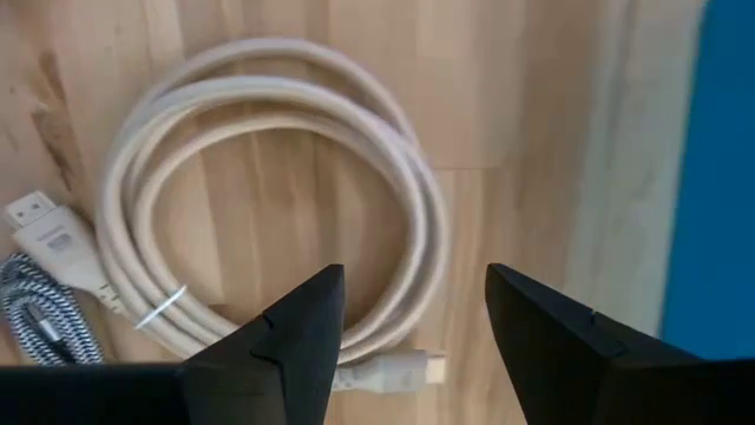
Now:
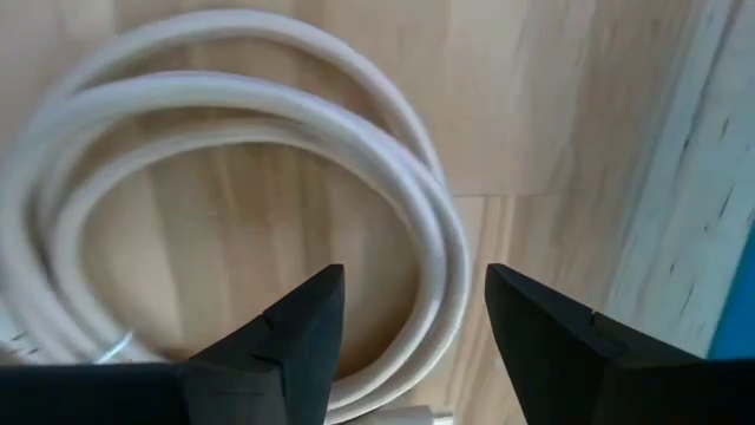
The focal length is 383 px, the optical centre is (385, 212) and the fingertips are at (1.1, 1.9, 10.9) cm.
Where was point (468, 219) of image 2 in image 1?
[444, 188]
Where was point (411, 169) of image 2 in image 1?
[398, 146]
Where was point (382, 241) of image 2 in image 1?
[378, 208]
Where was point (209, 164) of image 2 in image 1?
[246, 147]
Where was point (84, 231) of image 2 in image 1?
[156, 205]
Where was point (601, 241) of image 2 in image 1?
[554, 206]
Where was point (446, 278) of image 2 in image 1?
[427, 236]
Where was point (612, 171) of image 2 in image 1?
[555, 147]
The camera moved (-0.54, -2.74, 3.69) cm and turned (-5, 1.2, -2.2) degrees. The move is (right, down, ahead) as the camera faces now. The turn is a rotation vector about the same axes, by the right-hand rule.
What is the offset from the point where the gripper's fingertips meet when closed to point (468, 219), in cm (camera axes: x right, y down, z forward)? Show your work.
Match in image 1: (444, 188)
Lens distortion: small
With the camera's turn undone = (444, 188) rotated by (5, -1.2, 2.2) degrees = (438, 156)
Shift in y = 156 - 219 = -63 px
Pixels from centre = 156 - 212 = -56 px
Depth = (focal length * move down - pixels from centre * move ahead) / shift = (383 * (-2.74) - (-56) * 3.69) / (-63) = (-1049.42 - (-206.64)) / (-63) = -842.78 / (-63) = 13.4 cm
Right of the camera = (x - centre x) * depth / focal length = (468 - 385) * 13.4 / 383 = 2.9 cm
Down from the camera = (y - centre y) * depth / focal length = (219 - 212) * 13.4 / 383 = 0.2 cm
From the fingertips = (right, down, depth) - fingertips = (2.9, 0.2, 13.4) - (1.1, 1.9, 10.9) = (1.8, -1.7, 2.5) cm
Between the fingers? no
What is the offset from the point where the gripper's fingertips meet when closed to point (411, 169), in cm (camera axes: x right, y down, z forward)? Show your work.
Match in image 1: (398, 146)
Lens distortion: small
With the camera's turn undone = (398, 146) rotated by (5, -1.2, 2.2) degrees = (393, 111)
Shift in y = 111 - 169 = -58 px
Pixels from centre = 111 - 212 = -101 px
Depth = (focal length * move down - pixels from centre * move ahead) / shift = (383 * (-2.74) - (-101) * 3.69) / (-58) = (-1049.42 - (-372.69)) / (-58) = -676.73 / (-58) = 11.7 cm
Right of the camera = (x - centre x) * depth / focal length = (411 - 385) * 11.7 / 383 = 0.8 cm
Down from the camera = (y - centre y) * depth / focal length = (169 - 212) * 11.7 / 383 = -1.3 cm
From the fingertips = (right, down, depth) - fingertips = (0.8, -1.3, 11.7) - (1.1, 1.9, 10.9) = (-0.3, -3.2, 0.8) cm
Between the fingers? no
